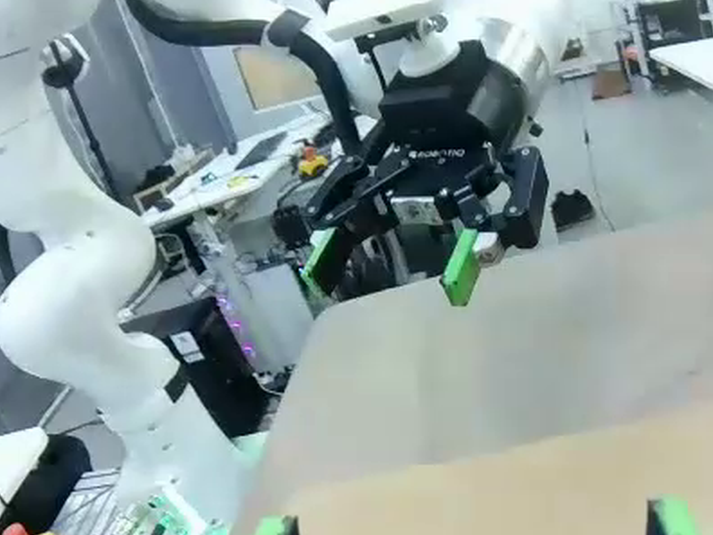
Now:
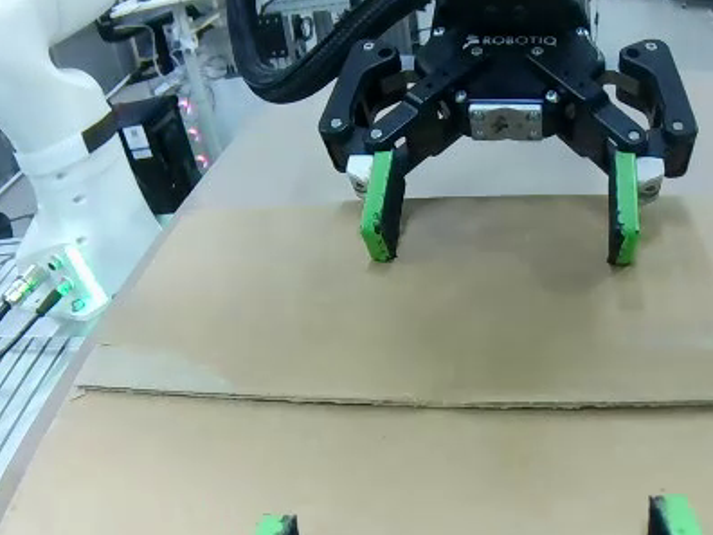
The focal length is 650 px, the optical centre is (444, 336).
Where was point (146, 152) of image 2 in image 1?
[197, 355]
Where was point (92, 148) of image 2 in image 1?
[175, 398]
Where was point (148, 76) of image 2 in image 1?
[179, 271]
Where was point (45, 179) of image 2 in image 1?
[135, 433]
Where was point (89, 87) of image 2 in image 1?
[158, 347]
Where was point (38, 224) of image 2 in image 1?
[132, 469]
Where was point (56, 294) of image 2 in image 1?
[160, 527]
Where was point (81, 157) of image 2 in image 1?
[167, 409]
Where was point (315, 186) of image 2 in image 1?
[377, 409]
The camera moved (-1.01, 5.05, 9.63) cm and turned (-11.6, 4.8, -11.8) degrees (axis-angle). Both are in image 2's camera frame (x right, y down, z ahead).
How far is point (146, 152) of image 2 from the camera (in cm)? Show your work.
Match in image 1: (197, 355)
Lens distortion: too large to triangulate
Depth ≈ 184.8 cm
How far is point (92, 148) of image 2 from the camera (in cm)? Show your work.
Match in image 1: (175, 398)
Lens distortion: too large to triangulate
Depth ≈ 55.5 cm
